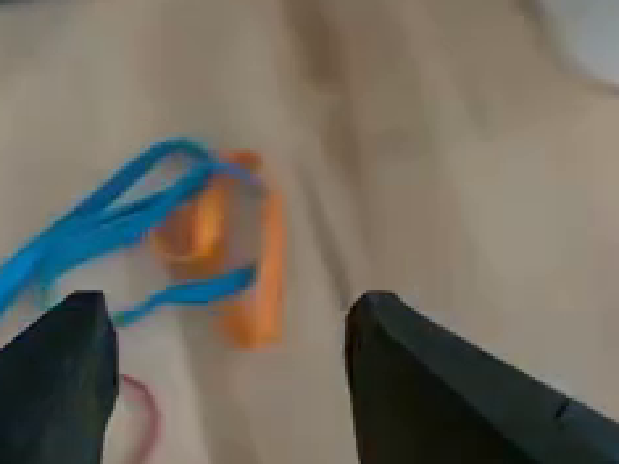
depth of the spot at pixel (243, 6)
26.5 centimeters
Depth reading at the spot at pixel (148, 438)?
22.7 centimeters
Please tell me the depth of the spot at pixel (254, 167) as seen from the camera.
24.6 centimeters
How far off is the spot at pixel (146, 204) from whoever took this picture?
23.9 centimeters
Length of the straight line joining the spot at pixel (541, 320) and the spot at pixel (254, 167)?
8.7 centimeters
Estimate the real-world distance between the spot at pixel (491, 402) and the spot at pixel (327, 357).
15.9 centimeters
